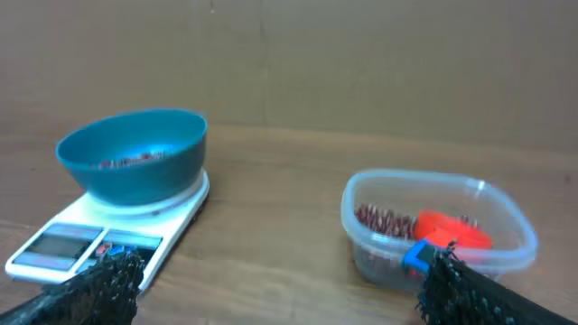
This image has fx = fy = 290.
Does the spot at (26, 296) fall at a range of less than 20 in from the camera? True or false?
True.
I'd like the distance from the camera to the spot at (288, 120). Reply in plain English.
Somewhere near 24.9 in.
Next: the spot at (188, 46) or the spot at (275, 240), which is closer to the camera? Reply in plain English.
That's the spot at (275, 240).
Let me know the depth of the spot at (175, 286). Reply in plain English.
Its depth is about 11.4 in.
